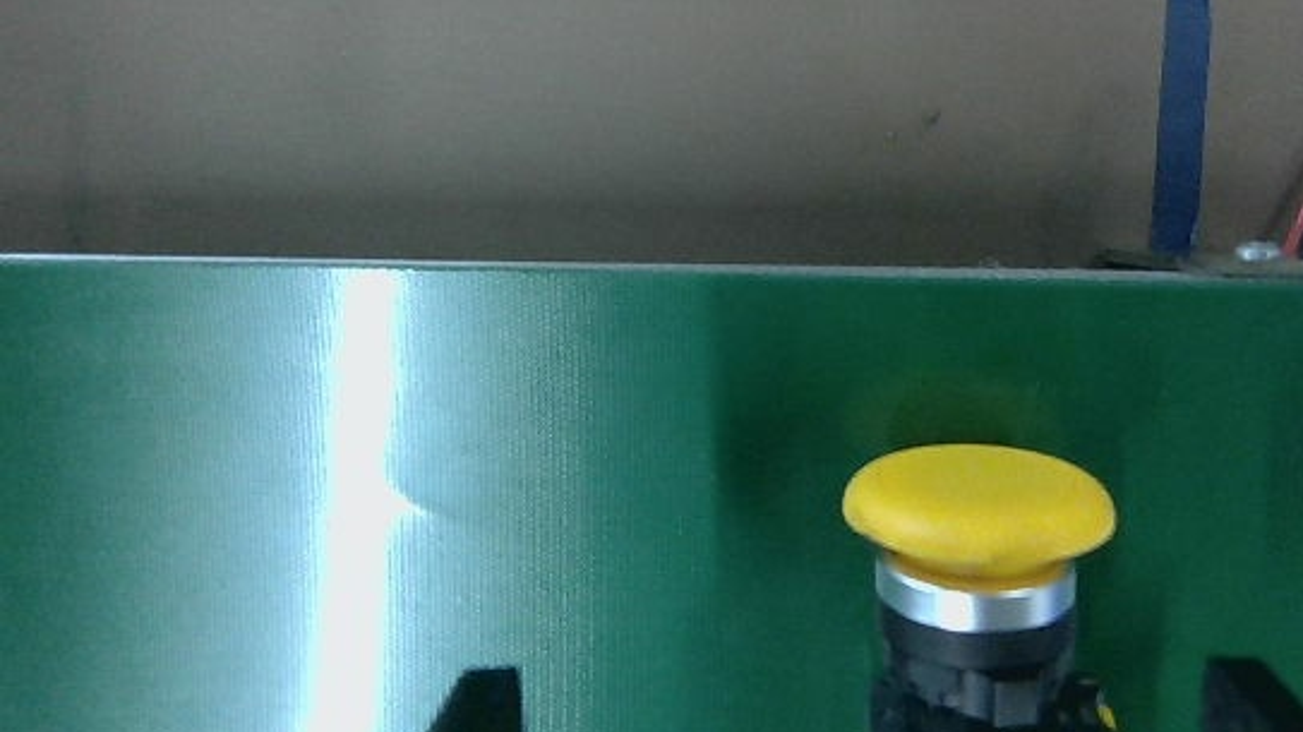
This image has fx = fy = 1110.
Prompt: I'd like the real length of the yellow-capped button at 985,519, please.
Response: 1.6 inches

